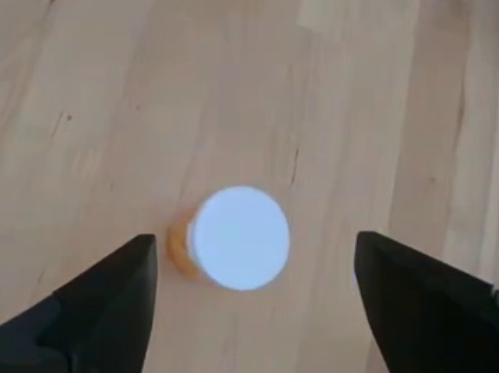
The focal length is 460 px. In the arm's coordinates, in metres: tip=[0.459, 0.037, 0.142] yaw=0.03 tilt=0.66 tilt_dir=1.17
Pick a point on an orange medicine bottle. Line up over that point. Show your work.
Orange medicine bottle: pixel (231, 239)
Going straight down, the gripper lands at: (150, 275)
Error right in the image ≈ 0.023 m
Error up in the image ≈ 0.013 m
Image right, in the arm's axes = (cos(yaw), sin(yaw)) = (cos(0.03), sin(0.03)) = (1.000, 0.030)
Image up, in the arm's axes = (-sin(yaw), cos(yaw)) = (-0.030, 1.000)
Move = error right × image right + error up × image up = 0.023 × (1.000, 0.030) + 0.013 × (-0.030, 1.000) = (0.023, 0.014) m
Goal = tip + move = (0.459, 0.037) + (0.023, 0.014) = (0.482, 0.051) m
Distance to move = √(0.023² + 0.014²) = 0.027 m
Lined up before the move (within 0.02 m)? 0.027 ≥ 0.02, so no
